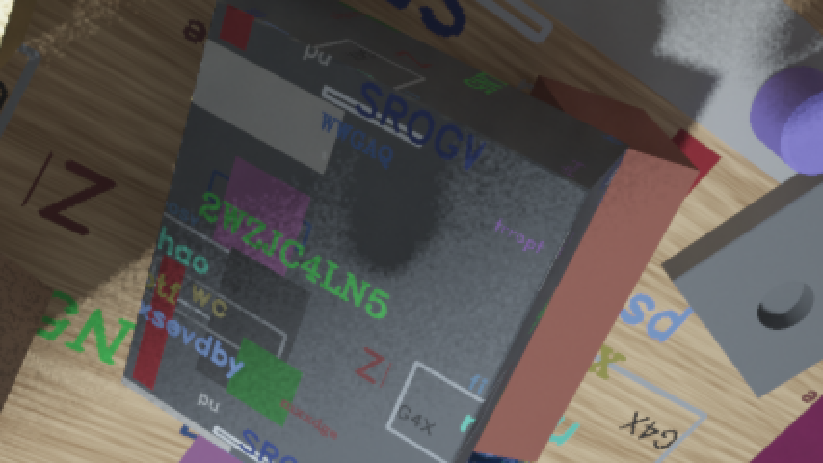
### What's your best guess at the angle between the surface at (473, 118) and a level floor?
90 degrees

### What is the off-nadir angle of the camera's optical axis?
31 degrees

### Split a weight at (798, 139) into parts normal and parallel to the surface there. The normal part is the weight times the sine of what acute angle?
88 degrees

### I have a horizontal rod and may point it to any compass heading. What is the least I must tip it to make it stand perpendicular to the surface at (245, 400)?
58 degrees

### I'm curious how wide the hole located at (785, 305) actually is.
0.02m

